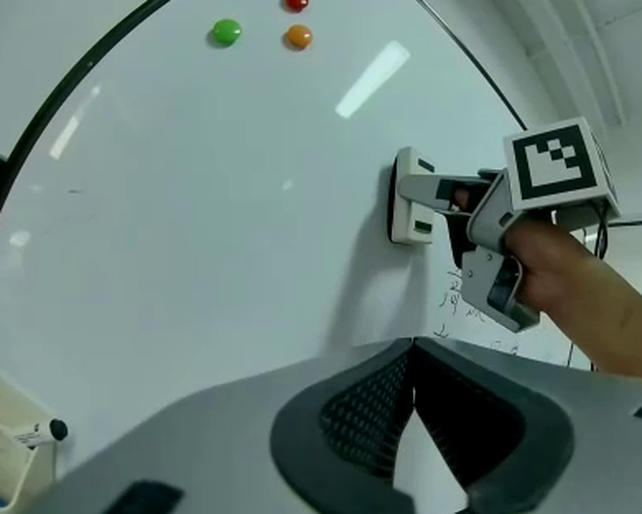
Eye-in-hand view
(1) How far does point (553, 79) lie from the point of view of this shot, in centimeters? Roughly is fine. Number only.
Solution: 117
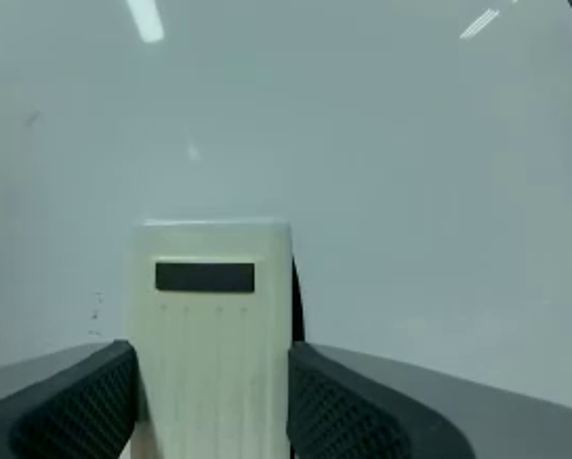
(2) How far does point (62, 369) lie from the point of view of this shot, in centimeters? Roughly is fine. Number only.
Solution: 7
